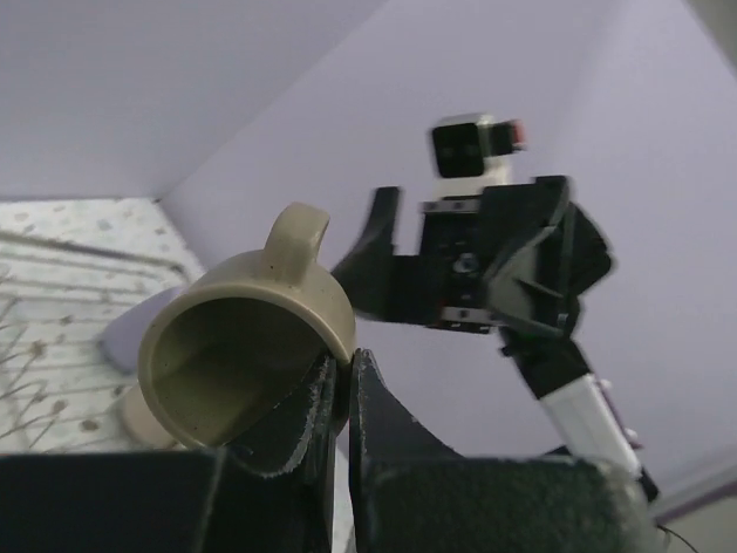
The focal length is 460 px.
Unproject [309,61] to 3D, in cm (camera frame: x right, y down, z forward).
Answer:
(-10.4, -38.1, 80.8)

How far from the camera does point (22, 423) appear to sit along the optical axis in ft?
1.473

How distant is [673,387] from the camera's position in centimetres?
79.0

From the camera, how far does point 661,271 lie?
76.1 centimetres

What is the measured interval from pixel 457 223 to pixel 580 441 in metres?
0.266

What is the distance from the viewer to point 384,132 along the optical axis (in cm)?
82.2

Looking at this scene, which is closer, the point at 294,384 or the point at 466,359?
the point at 294,384

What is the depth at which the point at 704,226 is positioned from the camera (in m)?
0.735

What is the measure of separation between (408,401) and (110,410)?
21.31 inches

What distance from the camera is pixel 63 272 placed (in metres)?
0.598

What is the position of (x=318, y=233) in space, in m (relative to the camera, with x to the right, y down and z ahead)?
(-0.014, -0.012, 0.132)

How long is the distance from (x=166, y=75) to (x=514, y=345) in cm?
53.8

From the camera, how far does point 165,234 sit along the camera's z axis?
2.789 feet

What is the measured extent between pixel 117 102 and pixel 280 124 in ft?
1.081

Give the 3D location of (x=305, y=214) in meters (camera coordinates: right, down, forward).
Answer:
(-0.019, -0.018, 0.135)

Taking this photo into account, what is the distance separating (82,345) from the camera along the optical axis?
1.830ft

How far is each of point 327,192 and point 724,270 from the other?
69.4 centimetres

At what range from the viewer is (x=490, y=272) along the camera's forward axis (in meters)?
0.225

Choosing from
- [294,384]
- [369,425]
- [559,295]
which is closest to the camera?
[369,425]

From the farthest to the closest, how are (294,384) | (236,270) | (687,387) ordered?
(687,387) → (294,384) → (236,270)

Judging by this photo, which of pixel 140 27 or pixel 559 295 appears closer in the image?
pixel 559 295

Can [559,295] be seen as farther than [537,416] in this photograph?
No

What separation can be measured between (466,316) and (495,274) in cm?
9.1
